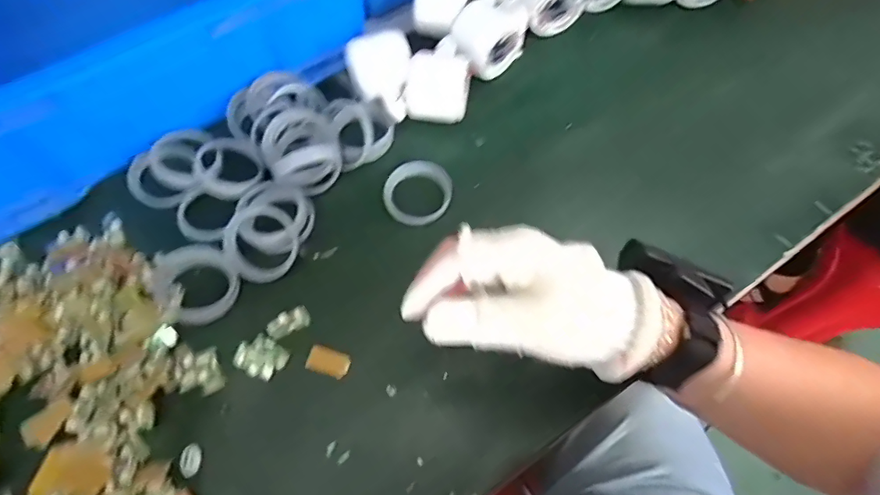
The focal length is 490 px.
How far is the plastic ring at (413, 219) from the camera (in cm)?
43.7
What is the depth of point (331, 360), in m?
0.375
